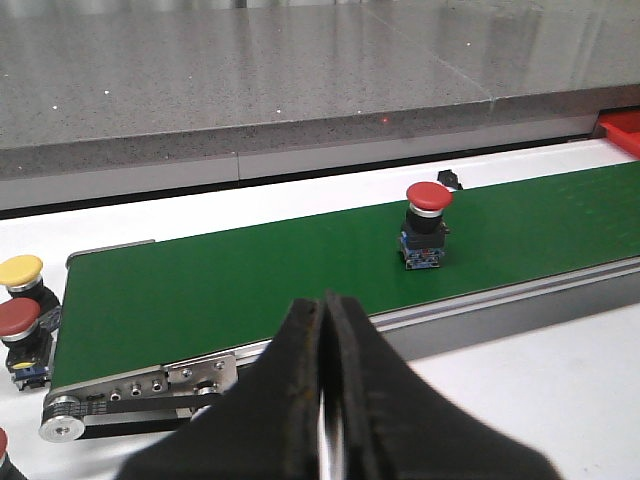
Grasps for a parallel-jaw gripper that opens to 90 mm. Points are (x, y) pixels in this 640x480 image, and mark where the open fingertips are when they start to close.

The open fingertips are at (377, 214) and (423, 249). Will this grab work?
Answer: No

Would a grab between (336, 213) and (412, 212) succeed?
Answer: No

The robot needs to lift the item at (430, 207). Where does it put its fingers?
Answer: [[391, 215], [461, 226]]

